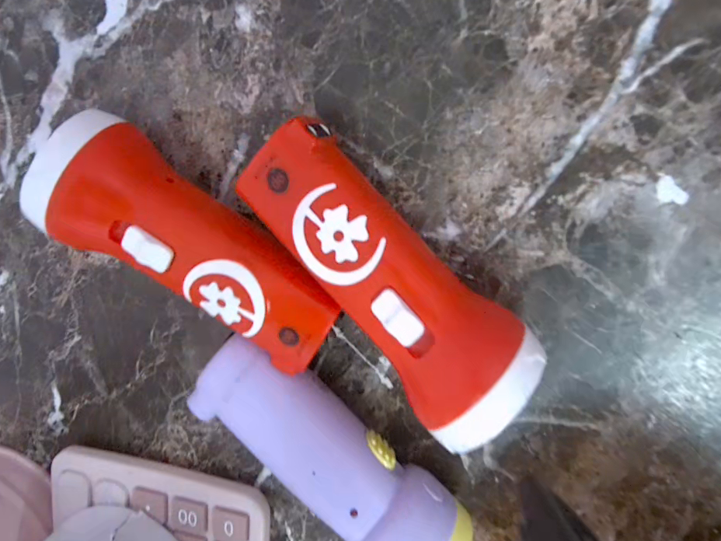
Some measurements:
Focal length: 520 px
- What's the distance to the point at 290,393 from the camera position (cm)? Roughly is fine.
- 21 centimeters or so.
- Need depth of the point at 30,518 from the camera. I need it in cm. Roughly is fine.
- Maybe 28 centimeters.
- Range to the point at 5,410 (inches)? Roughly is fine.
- Depth: 11 inches.
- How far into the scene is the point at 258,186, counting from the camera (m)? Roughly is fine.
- Maybe 0.19 meters.
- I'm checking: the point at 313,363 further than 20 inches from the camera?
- No
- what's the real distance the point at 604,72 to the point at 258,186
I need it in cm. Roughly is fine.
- It's about 13 centimeters.
